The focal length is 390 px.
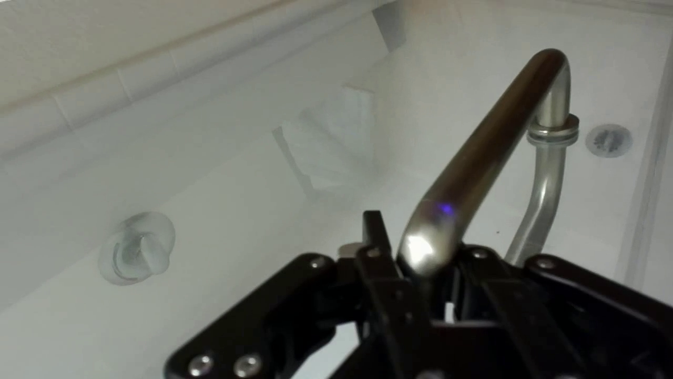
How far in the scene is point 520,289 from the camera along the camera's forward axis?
0.102 meters

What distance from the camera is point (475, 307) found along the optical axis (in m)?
0.126

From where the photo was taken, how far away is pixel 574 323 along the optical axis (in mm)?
113

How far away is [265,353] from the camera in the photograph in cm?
8.8

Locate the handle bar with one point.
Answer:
(486, 142)

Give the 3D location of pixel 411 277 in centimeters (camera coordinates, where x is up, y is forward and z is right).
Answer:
(-3.0, 13.7, 2.6)

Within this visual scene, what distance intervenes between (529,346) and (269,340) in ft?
0.193

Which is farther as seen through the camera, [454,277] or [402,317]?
[454,277]

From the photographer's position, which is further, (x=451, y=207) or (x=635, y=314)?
(x=451, y=207)

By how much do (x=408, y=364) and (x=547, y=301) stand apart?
67mm

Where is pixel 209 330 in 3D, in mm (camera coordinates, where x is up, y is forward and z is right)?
(-32, 90, -30)

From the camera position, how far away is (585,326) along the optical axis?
11.0 cm

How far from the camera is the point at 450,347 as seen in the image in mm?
89

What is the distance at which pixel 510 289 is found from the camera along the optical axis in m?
0.102

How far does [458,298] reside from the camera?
5.62 inches

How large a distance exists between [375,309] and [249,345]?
0.100 feet
